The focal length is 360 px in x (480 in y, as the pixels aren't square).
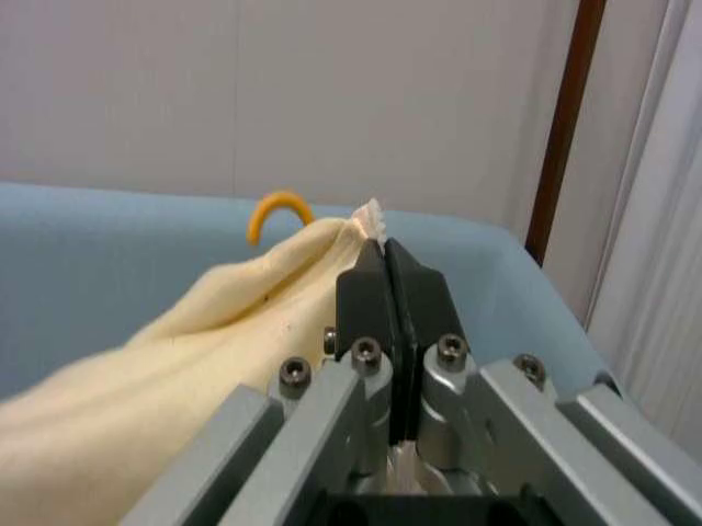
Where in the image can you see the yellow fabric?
[163, 351]

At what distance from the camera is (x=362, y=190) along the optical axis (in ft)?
2.656

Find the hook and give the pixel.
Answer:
[281, 197]
